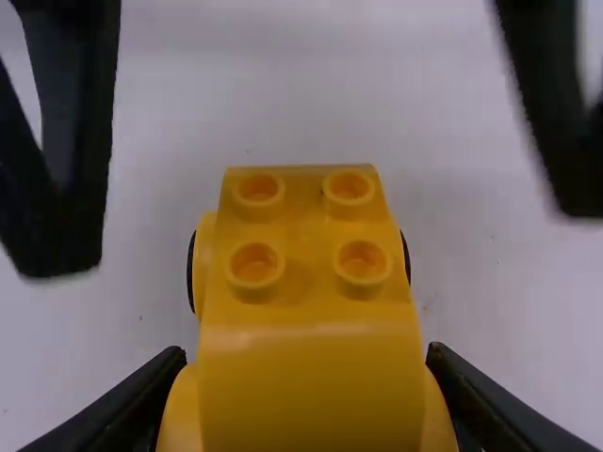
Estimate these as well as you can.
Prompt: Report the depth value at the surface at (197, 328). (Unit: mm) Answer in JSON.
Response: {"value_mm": 115}

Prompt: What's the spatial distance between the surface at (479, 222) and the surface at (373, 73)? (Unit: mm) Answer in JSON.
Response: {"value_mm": 122}

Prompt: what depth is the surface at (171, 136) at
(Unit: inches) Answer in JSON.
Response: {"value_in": 7.0}

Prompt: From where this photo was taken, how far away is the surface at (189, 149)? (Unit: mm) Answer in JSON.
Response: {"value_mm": 172}

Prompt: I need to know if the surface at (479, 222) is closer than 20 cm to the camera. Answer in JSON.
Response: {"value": true}

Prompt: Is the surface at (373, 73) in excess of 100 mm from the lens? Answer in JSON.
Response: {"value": true}

